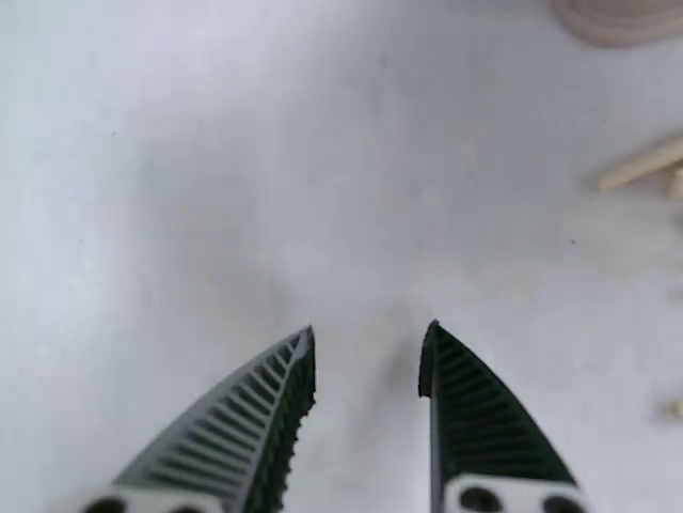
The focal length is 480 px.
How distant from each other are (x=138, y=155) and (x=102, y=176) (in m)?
0.015

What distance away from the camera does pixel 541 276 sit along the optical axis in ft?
0.436

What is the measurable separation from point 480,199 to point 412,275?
0.029 m

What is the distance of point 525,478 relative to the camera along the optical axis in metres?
0.076

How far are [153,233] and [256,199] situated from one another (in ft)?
0.127

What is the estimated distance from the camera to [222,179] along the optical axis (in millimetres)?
159

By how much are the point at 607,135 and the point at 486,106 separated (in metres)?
0.033

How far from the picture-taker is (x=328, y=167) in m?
0.151

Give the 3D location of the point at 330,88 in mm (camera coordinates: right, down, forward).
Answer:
(-3, -54, 153)

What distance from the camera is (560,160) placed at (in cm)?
13.4

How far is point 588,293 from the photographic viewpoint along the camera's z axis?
129mm

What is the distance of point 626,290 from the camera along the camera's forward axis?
0.417 ft

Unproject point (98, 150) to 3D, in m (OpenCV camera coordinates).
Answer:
(-0.086, -0.038, 0.172)

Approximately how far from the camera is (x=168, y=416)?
157mm

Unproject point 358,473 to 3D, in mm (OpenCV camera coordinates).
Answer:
(5, 62, 140)

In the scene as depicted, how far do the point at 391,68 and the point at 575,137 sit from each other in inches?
2.25

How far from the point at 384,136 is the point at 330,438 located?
0.092 meters

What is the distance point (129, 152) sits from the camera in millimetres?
169
